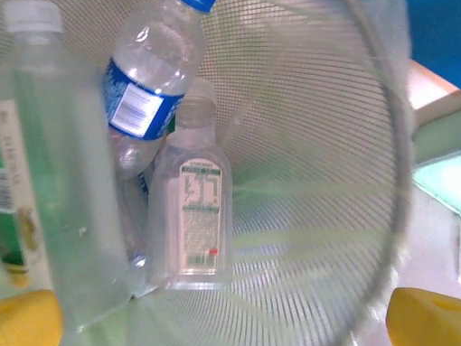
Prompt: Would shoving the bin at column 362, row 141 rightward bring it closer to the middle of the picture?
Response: No.

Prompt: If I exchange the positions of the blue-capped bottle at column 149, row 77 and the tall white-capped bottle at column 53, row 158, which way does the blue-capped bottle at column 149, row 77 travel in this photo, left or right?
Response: Left.

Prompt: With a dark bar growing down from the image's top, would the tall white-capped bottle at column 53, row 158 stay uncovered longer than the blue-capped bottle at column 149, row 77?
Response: Yes.

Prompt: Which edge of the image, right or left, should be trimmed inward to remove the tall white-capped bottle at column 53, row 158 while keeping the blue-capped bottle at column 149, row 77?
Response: Left.

